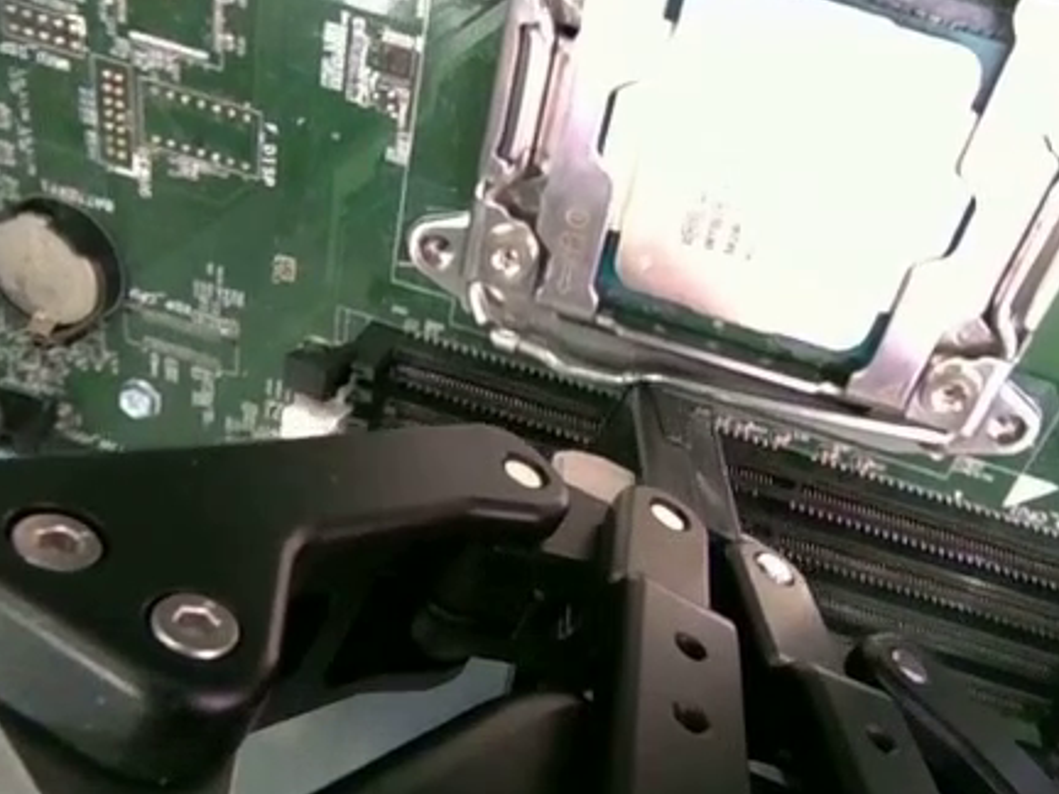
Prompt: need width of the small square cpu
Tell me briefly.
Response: Around 1.9 inches, I'd say.

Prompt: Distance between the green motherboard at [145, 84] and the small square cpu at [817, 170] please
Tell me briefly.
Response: ~4.1 inches

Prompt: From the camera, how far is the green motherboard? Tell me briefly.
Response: The depth is 5.9 inches.

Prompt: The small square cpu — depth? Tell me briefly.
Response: 5.1 inches.

